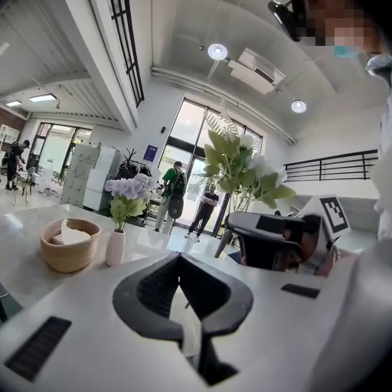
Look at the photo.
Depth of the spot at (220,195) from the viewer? 4150 mm
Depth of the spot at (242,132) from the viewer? 4361 mm
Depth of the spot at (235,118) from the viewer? 4084 mm
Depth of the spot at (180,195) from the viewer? 2437 mm
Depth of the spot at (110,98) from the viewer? 1398 mm
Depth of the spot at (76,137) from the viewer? 2521 mm
